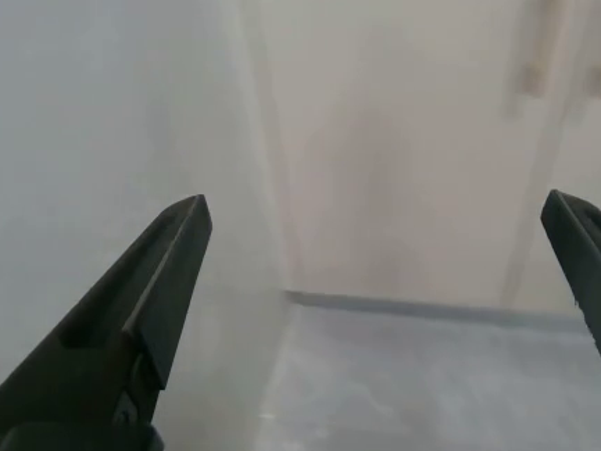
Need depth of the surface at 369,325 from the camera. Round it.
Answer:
It's about 96 centimeters away.
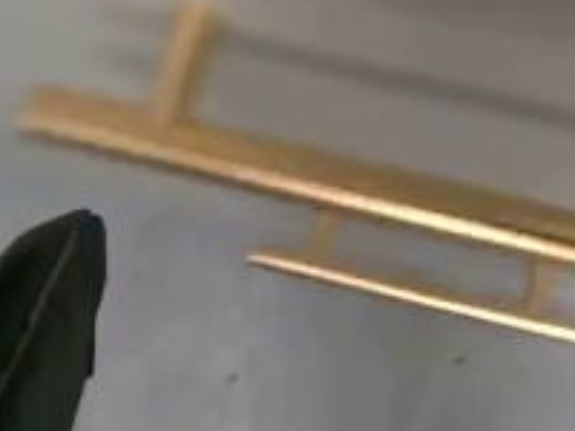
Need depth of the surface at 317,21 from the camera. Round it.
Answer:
It's about 20 centimeters away.
